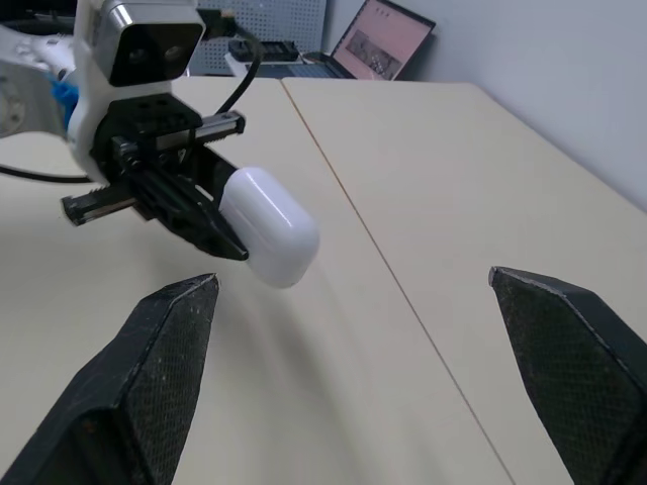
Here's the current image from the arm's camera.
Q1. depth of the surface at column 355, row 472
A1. About 0.237 metres.

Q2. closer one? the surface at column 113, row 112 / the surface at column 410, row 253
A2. The surface at column 113, row 112.

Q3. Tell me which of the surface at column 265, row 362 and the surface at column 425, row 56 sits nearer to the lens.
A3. The surface at column 265, row 362.

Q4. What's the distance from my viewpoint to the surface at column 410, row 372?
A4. About 0.294 metres.

